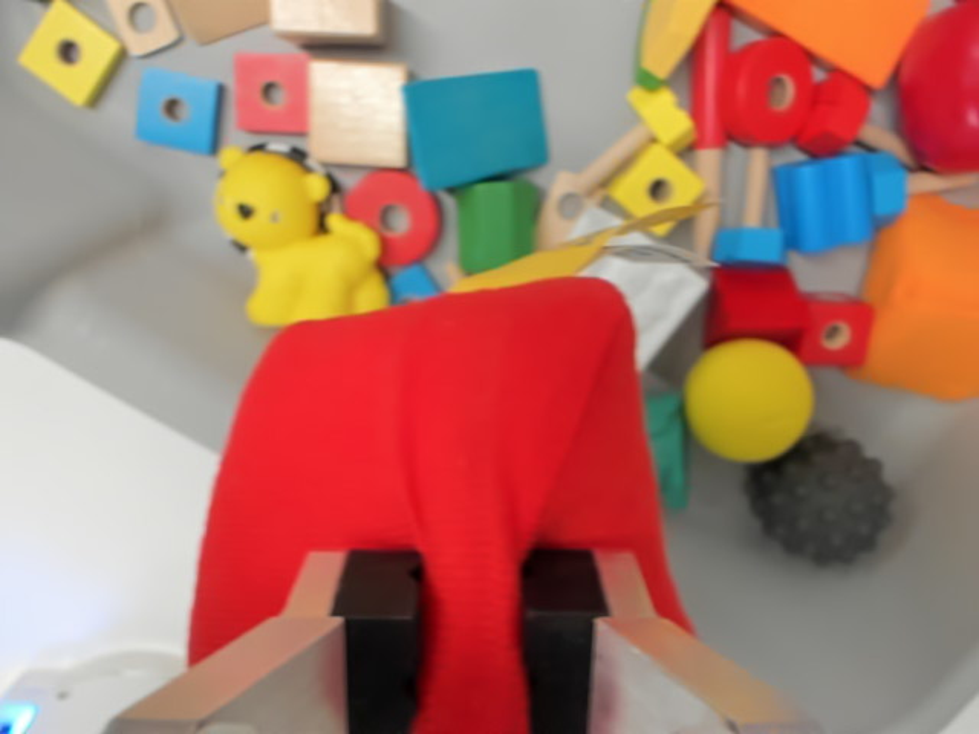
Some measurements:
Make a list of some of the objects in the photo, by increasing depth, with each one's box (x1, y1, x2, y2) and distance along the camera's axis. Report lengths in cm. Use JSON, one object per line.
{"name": "blue wooden block", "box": [404, 69, 548, 191], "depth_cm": 34.6}
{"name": "yellow toy lion", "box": [214, 147, 390, 326], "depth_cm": 35.4}
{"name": "yellow wooden block", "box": [627, 86, 696, 153], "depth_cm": 35.5}
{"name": "red wooden block", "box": [722, 38, 814, 145], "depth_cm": 35.8}
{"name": "natural wooden cube", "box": [309, 60, 408, 168], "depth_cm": 36.1}
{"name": "green wooden block", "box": [454, 179, 540, 274], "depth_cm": 36.1}
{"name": "orange block", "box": [851, 196, 979, 401], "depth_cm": 36.4}
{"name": "yellow ball", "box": [685, 339, 815, 463], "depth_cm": 37.0}
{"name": "yellow wooden block", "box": [18, 0, 124, 106], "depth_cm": 37.3}
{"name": "yellow wooden block", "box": [607, 142, 705, 237], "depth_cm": 37.3}
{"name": "blue wooden block", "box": [713, 228, 786, 266], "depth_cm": 37.4}
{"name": "red wooden block", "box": [234, 54, 309, 135], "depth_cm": 37.6}
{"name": "blue wooden block", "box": [136, 67, 222, 154], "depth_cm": 37.7}
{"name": "red wooden block", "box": [344, 170, 442, 266], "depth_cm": 37.9}
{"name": "dark gray spiky ball", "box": [746, 433, 893, 566], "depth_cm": 38.3}
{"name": "red wooden block", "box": [705, 268, 808, 349], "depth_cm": 38.5}
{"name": "red wooden block", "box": [794, 294, 875, 367], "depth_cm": 39.4}
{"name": "blue wooden block", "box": [389, 265, 442, 304], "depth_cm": 39.5}

